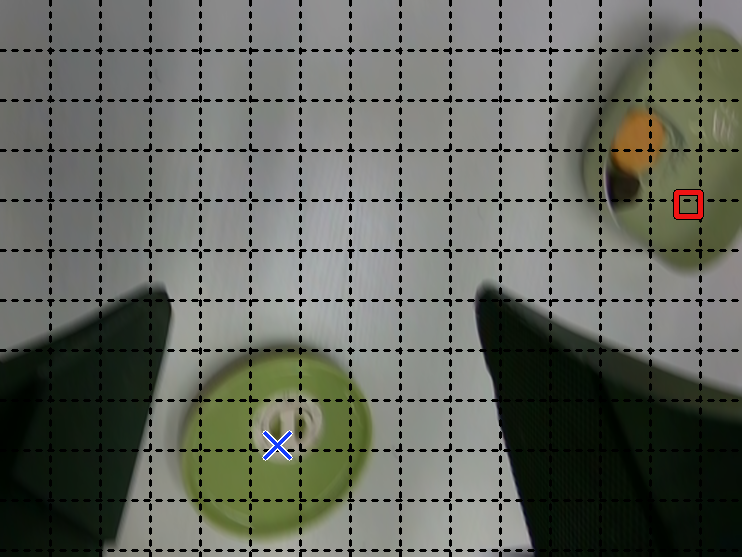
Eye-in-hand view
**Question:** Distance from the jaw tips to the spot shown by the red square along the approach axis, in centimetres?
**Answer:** 18.8

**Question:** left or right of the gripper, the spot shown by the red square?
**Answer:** right

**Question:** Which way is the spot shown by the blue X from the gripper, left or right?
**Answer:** left

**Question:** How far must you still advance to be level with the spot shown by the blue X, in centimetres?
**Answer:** 2.3

